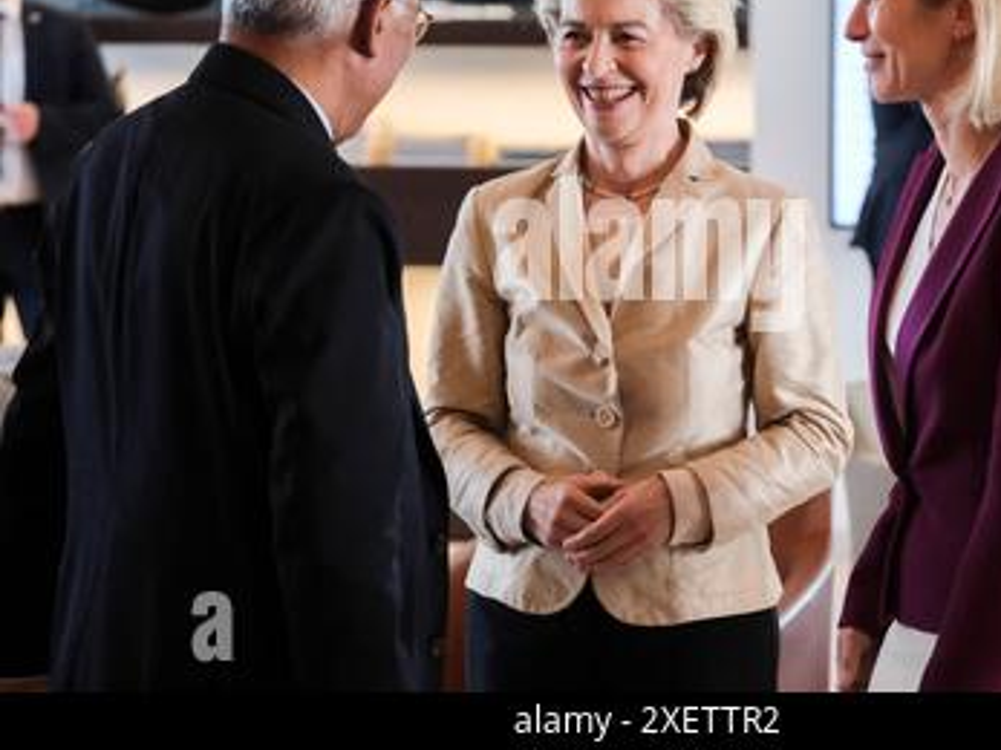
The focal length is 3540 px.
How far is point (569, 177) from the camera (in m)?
3.64
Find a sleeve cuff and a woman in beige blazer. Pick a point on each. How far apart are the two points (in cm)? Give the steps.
Sleeve cuff: at (512, 509), depth ≈ 357.3 cm
Woman in beige blazer: at (633, 350), depth ≈ 359.1 cm
Gap in the image plane ≈ 20.1 cm
Depth gap = 359.1 − 357.3 = 1.8 cm
Distance = √(gap in the image plane² + depth gap²) = √(20.1² + 1.8²) = 20.2 cm
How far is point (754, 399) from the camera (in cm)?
363.3
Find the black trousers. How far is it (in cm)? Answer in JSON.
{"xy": [615, 650], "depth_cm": 361.2}
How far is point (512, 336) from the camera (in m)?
3.62
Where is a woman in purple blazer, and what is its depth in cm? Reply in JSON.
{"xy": [993, 310], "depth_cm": 325.2}
